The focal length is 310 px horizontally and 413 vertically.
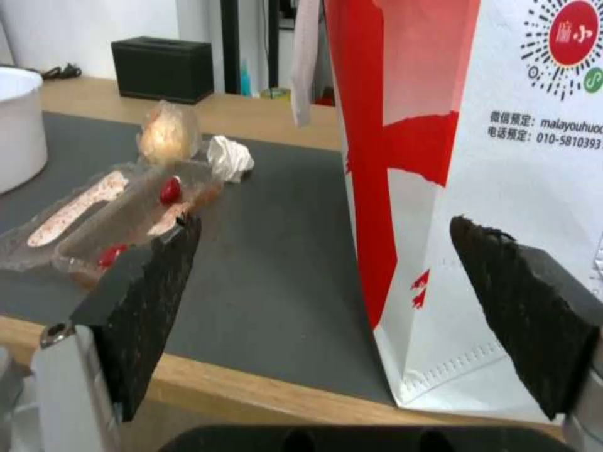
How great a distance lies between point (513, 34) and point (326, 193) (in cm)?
31.5

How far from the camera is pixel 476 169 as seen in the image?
175 mm

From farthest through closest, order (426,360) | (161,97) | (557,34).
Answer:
(161,97) → (426,360) → (557,34)

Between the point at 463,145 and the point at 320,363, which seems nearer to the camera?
the point at 463,145

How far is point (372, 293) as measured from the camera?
25.0 cm

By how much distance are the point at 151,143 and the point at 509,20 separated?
1.533 feet

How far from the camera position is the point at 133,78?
2.417 feet

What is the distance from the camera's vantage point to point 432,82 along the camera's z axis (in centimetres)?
17.3

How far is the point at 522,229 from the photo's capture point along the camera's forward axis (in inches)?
7.15

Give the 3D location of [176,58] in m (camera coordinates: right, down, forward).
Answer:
(-0.289, -0.290, 0.701)

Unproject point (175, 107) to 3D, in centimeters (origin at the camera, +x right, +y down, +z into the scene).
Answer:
(-20.2, -14.2, 48.6)

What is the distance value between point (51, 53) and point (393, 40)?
1.099 meters

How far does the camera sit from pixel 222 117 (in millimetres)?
690

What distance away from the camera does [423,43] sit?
0.560 ft

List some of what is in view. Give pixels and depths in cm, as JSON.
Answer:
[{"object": "bag", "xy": [516, 207], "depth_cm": 17.8}]

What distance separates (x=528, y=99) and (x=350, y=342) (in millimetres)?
186

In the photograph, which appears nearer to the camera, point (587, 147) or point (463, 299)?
point (587, 147)

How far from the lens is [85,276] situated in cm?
28.6
